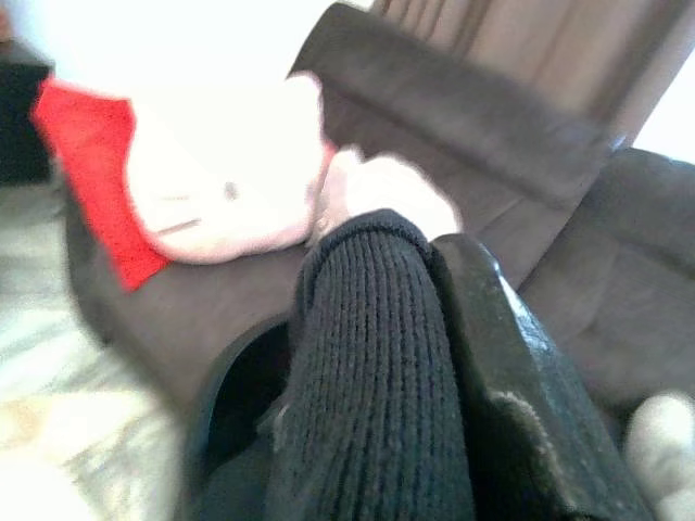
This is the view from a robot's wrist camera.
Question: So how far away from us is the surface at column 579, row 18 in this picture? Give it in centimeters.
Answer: Estimated at 106.1 cm.

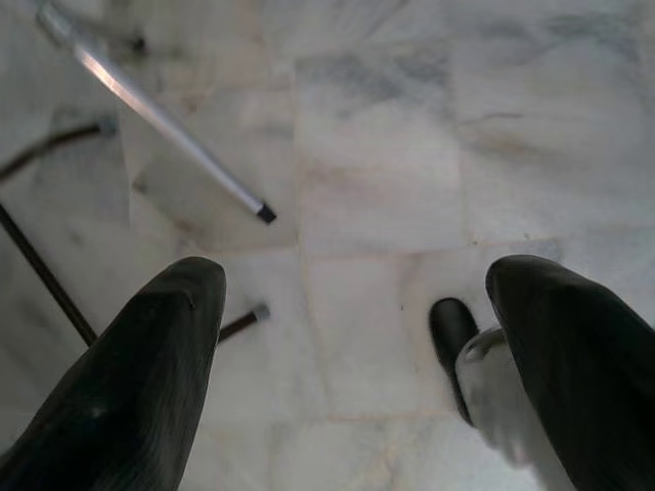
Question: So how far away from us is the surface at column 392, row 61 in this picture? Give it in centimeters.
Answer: Estimated at 68.1 cm.

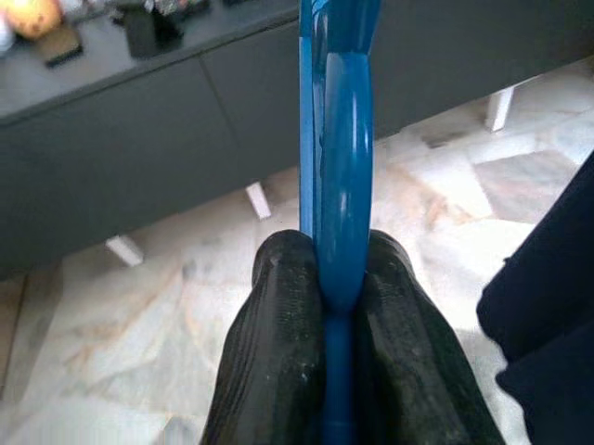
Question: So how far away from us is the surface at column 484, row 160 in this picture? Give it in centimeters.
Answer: Estimated at 107.3 cm.

